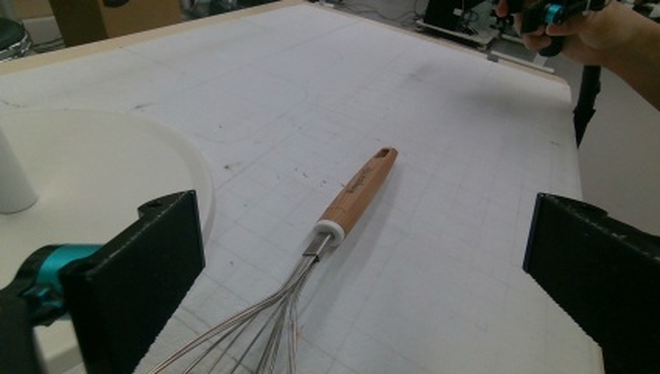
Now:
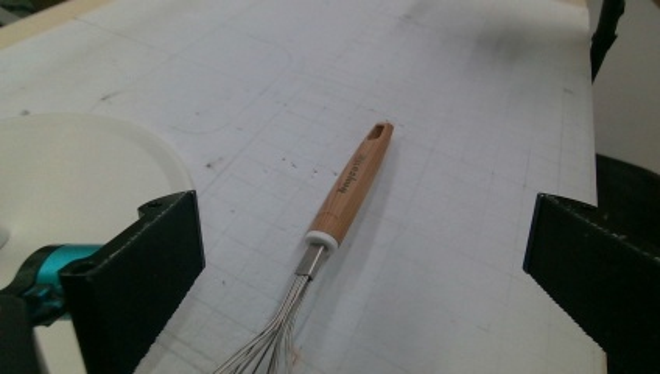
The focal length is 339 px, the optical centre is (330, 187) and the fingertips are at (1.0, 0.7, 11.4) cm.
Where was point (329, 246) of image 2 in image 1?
[336, 235]
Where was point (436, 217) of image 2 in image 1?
[436, 229]
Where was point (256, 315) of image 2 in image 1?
[260, 294]
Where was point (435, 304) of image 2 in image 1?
[434, 302]
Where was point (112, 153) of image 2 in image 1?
[143, 147]
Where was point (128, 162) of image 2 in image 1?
[156, 155]
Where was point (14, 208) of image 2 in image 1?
[45, 180]
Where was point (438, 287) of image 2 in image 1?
[437, 287]
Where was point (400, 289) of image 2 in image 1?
[401, 285]
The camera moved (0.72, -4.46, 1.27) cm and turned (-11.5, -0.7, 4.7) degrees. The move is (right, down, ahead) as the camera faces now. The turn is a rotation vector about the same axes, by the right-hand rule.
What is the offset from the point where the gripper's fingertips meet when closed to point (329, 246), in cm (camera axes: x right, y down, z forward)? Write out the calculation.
Same point in image 1: (336, 235)
Lens distortion: small
Corrected for the turn = (336, 235) rotated by (11.5, 0.7, -4.7) degrees = (341, 166)
Disparity in y = 166 - 246 = -80 px
Pixels from centre = 166 - 187 = -21 px
Depth = (focal length * move down - pixels from centre * move ahead) / disparity = (339 * (-4.46) - (-21) * 1.27) / (-80) = (-1511.94 - (-26.67)) / (-80) = -1485.27 / (-80) = 18.6 cm
Right of the camera = (x - centre x) * depth / focal length = (329 - 330) * 18.6 / 339 = -0.1 cm
Down from the camera = (y - centre y) * depth / focal length = (246 - 187) * 18.6 / 339 = 3.2 cm
From the fingertips = (right, down, depth) - fingertips = (-0.1, 3.2, 18.6) - (1.0, 0.7, 11.4) = (-1.1, 2.5, 7.2) cm
Would closing now pinch that exact spot? no
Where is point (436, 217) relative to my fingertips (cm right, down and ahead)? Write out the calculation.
Same point in image 1: (436, 229)
Lens distortion: small
Corrected for the turn = (436, 229) rotated by (11.5, 0.7, -4.7) degrees = (441, 152)
Disparity in y = 152 - 217 = -65 px
Pixels from centre = 152 - 187 = -35 px
Depth = (focal length * move down - pixels from centre * move ahead) / disparity = (339 * (-4.46) - (-35) * 1.27) / (-65) = (-1511.94 - (-44.45)) / (-65) = -1467.49 / (-65) = 22.6 cm
Right of the camera = (x - centre x) * depth / focal length = (436 - 330) * 22.6 / 339 = 7.1 cm
Down from the camera = (y - centre y) * depth / focal length = (217 - 187) * 22.6 / 339 = 2.0 cm
From the fingertips = (right, down, depth) - fingertips = (7.1, 2.0, 22.6) - (1.0, 0.7, 11.4) = (6.1, 1.3, 11.2) cm
Would closing now pinch that exact spot? no
